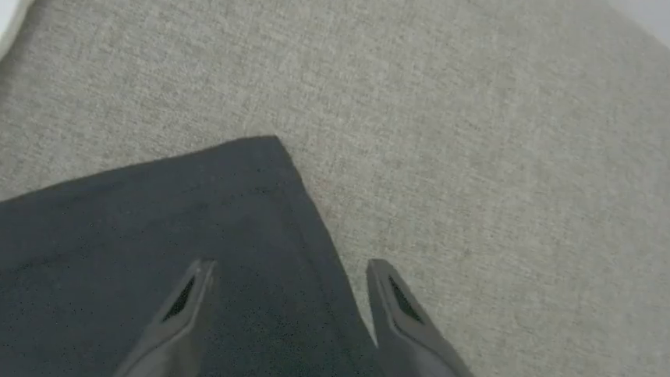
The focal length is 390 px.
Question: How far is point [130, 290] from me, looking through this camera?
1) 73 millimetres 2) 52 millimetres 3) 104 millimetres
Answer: 3

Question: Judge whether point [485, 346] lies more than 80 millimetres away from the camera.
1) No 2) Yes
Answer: 2

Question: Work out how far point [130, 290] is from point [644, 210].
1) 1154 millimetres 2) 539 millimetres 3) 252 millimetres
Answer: 3

